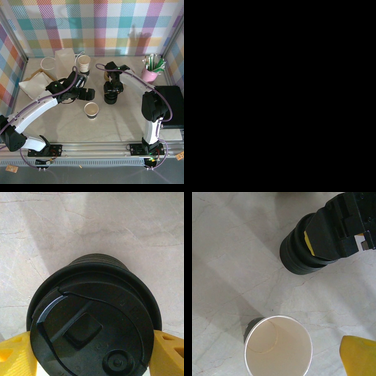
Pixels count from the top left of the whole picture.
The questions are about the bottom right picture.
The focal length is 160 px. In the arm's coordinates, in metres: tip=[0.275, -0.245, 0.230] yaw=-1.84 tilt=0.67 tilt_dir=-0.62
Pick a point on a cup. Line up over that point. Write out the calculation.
Cup: pixel (278, 349)
Spot straight below the gripper: (232, 321)
Offset right in the image ~ 0.077 m
Offset up in the image ~ -0.047 m
Image right, in the arm's axes = (cos(yaw), sin(yaw)) = (cos(-1.84), sin(-1.84)) = (-0.266, -0.964)
Image up, in the arm's axes = (-sin(yaw), cos(yaw)) = (0.964, -0.266)
Move = offset right * image right + offset up * image up = 0.077 * (-0.266, -0.964) + (-0.047) * (0.964, -0.266) = (-0.066, -0.062) m
New position = tip + move = (0.275, -0.245) + (-0.066, -0.062) = (0.209, -0.307) m
Distance to move = sqrt((-0.066)**2 + (-0.062)**2) = 0.091 m
Already lined up (within 0.02 m)? 0.091 >= 0.02, so no
